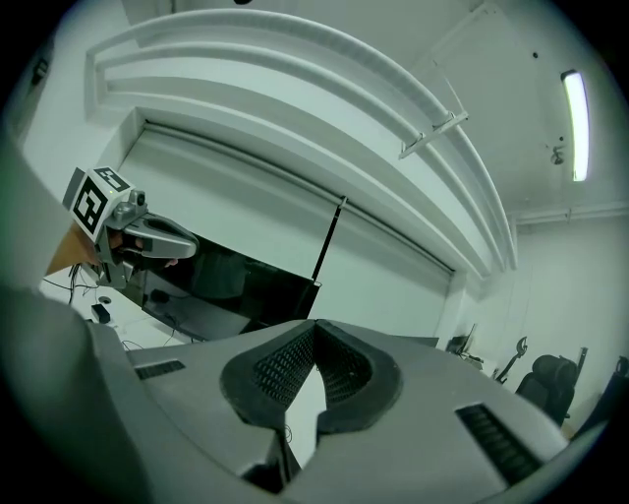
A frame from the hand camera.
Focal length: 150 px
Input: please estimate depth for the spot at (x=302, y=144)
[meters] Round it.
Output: 0.77m
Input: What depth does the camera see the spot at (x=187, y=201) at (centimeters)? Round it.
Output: 76cm
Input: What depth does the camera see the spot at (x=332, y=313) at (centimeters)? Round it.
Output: 101cm
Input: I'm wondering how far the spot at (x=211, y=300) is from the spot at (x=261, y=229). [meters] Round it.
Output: 0.56m
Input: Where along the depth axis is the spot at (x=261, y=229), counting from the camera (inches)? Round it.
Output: 35in
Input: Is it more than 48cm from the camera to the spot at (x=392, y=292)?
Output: yes
